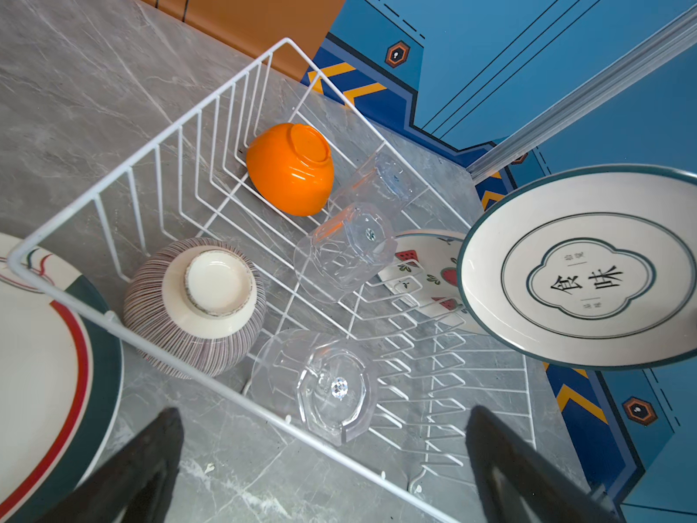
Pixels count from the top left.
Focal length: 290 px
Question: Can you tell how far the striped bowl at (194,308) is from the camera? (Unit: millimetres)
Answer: 197

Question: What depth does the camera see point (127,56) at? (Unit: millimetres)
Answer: 320

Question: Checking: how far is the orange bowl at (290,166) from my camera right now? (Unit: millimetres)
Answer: 317

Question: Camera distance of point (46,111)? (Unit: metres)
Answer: 0.248

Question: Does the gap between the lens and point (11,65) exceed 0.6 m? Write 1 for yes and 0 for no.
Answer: 0

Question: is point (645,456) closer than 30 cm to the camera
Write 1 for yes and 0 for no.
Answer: 0

